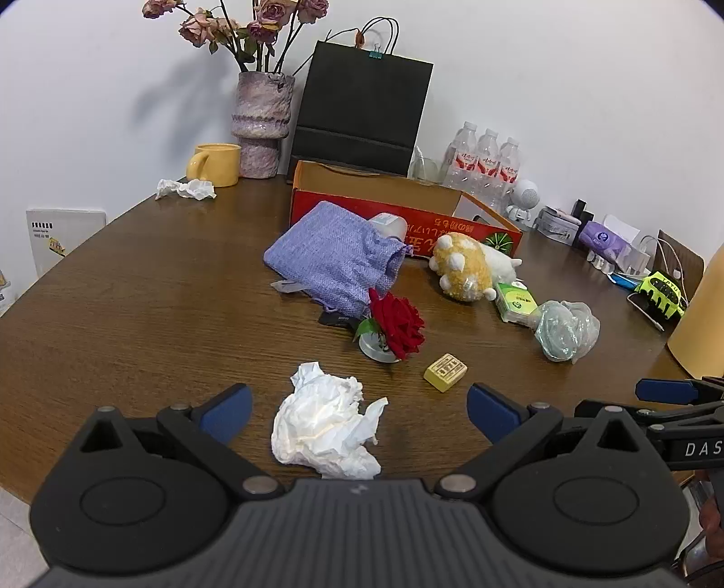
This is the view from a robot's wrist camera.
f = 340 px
**In this picture, how far from the camera is the purple cloth pouch seen at (330, 258)? Measure in mm. A rough figure will do. Answer in a sentence.**
The depth at the purple cloth pouch seen at (330, 258) is 308 millimetres.

**Figure out whether the crumpled white tissue seen at (326, 429) or the plush toy seen at (466, 267) is nearer the camera. Answer in a sentence.**
Of the crumpled white tissue seen at (326, 429) and the plush toy seen at (466, 267), the one nearer the lens is the crumpled white tissue.

**Find the depth of the green packet seen at (516, 300). Measure in mm. A rough figure will do. Answer in a sentence.**
The estimated depth of the green packet seen at (516, 300) from the camera is 366 millimetres.

